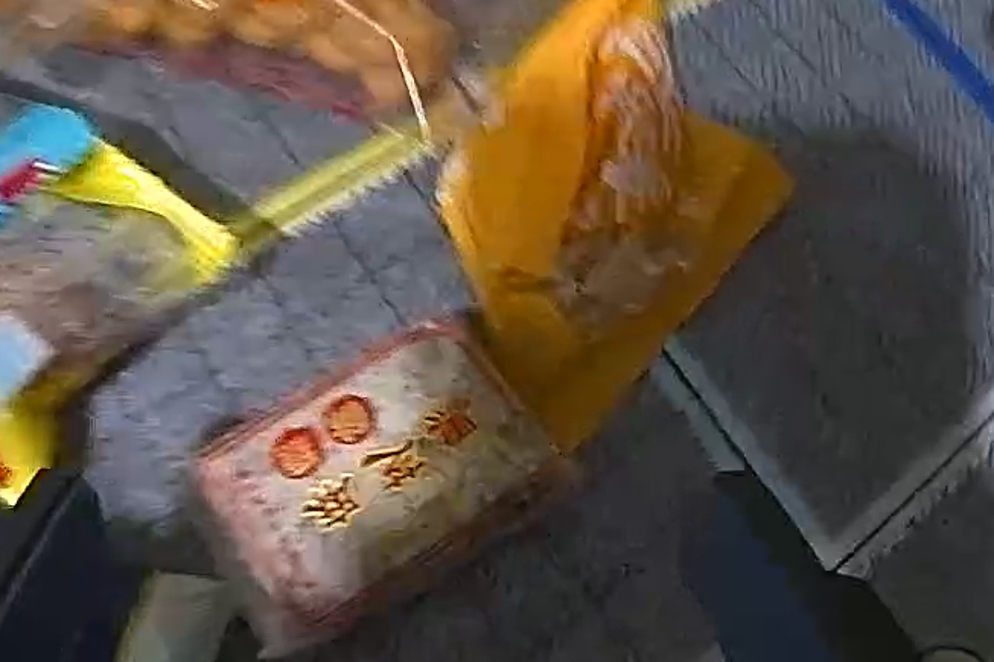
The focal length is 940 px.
Given the yellow snack packet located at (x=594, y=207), is the small snack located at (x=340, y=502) left or right of it in the image?
Answer: Left
Say whether the small snack appears up or down from the yellow snack packet in the image.
Answer: Down
With the gripper camera view in mind, would the small snack be narrower than 2 centimeters?
Answer: No
